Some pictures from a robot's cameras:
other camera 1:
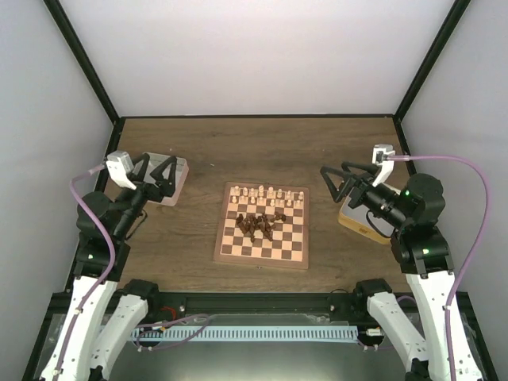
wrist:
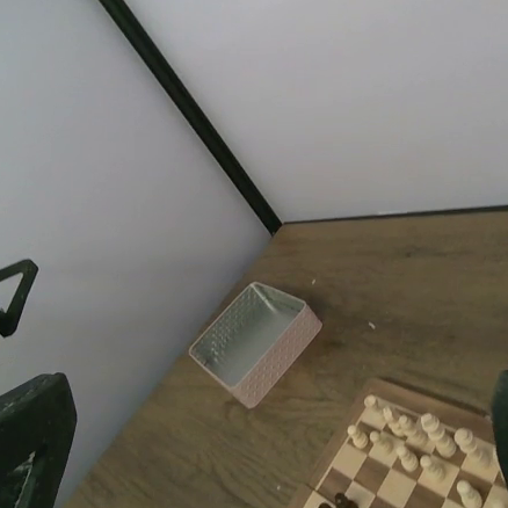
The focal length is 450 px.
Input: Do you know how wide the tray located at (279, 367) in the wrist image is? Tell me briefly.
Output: 19.2 cm
